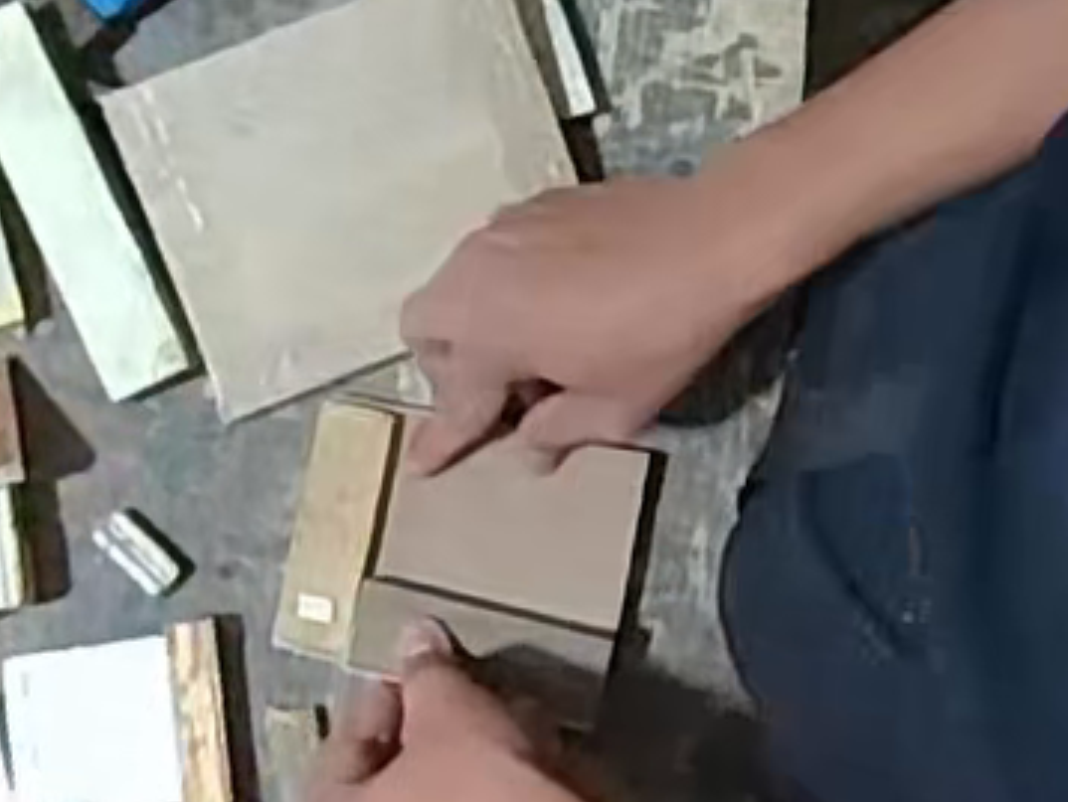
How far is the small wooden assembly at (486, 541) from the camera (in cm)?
63.2
